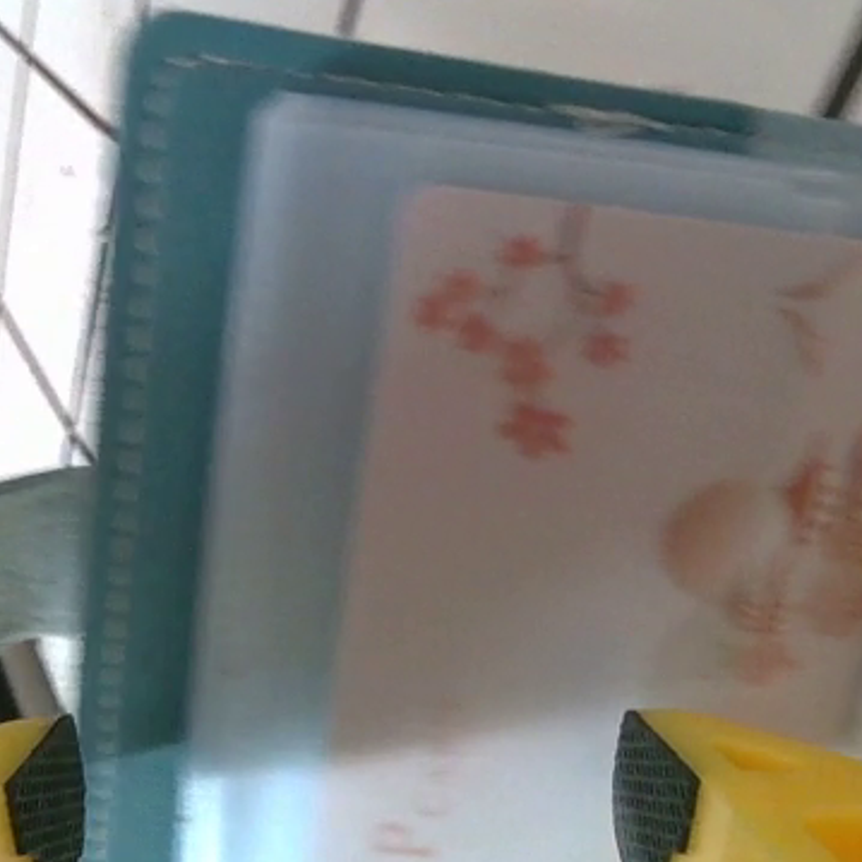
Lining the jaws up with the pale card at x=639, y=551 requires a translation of 29 millimeters to the right and 19 millimeters up.
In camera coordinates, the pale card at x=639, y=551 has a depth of 93 millimeters.
